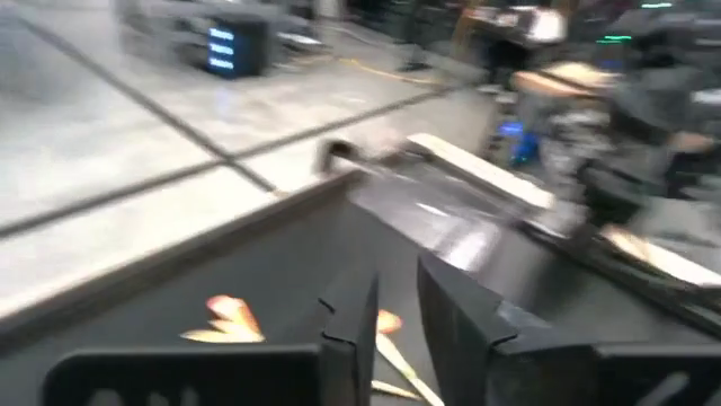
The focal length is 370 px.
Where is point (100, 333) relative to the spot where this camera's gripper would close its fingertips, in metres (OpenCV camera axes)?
(-0.259, 0.101, 0.232)

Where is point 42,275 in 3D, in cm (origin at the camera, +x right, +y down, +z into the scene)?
(-118.0, 25.4, 132.4)

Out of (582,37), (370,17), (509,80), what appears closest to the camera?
(582,37)

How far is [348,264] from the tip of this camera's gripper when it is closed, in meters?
0.376

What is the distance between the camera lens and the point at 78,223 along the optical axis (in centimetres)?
155.8

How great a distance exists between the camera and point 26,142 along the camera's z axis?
1969 mm

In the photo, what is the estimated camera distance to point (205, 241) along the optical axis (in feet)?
1.480

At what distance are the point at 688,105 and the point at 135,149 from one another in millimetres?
2420

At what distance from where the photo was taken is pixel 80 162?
191.1 centimetres

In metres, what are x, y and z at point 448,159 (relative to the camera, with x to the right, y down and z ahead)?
(0.176, -0.097, 0.756)

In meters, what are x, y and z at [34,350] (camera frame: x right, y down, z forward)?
(-0.290, 0.126, 0.318)

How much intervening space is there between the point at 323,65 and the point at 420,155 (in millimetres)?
3754

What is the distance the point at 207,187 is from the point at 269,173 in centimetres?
37.1

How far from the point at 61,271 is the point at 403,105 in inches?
117.82

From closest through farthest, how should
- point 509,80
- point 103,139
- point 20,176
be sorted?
1. point 20,176
2. point 103,139
3. point 509,80

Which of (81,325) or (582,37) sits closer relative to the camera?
(81,325)

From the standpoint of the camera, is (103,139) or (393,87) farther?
(393,87)

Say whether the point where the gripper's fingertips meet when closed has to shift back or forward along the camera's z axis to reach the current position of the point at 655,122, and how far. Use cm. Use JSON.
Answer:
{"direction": "forward", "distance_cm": 22.3}

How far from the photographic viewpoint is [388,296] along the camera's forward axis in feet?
1.472

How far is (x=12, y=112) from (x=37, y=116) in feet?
0.432

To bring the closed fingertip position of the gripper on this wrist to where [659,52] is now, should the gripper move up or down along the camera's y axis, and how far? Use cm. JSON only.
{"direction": "up", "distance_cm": 16.8}

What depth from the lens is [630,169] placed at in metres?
0.498

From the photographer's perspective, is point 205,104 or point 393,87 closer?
point 205,104

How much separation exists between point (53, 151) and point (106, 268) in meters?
2.139

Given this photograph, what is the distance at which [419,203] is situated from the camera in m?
0.625

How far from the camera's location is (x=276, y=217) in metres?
0.525

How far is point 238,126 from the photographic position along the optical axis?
2576 millimetres
